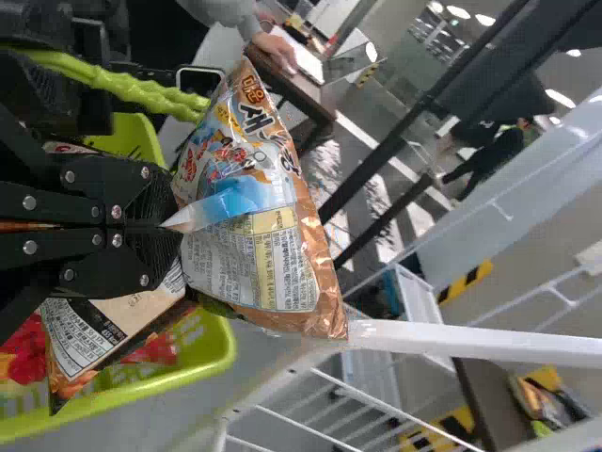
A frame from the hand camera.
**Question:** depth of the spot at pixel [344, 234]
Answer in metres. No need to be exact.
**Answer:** 2.8

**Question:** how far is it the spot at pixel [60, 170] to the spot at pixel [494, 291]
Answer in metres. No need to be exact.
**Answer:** 2.0

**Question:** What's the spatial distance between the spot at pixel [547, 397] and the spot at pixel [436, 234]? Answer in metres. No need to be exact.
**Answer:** 1.1

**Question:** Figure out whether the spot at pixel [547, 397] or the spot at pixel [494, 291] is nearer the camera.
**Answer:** spot at pixel [547, 397]

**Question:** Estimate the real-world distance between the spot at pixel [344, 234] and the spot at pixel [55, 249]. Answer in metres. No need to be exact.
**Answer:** 2.7

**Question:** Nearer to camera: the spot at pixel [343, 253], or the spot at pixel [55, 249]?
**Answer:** spot at pixel [55, 249]

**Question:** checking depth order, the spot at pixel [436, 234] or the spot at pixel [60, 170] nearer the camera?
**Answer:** spot at pixel [60, 170]

